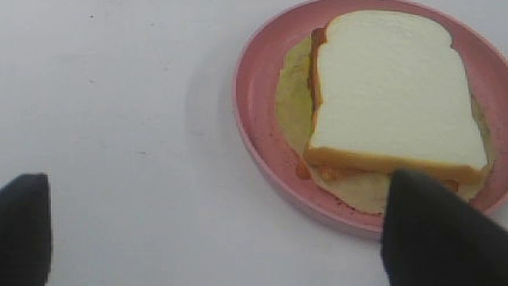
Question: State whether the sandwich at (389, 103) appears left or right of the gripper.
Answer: right

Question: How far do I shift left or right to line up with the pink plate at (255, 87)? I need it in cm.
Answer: right 3.5cm

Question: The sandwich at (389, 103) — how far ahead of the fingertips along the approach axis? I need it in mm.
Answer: roughly 251mm

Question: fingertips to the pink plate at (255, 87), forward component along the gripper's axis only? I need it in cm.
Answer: roughly 30.7cm

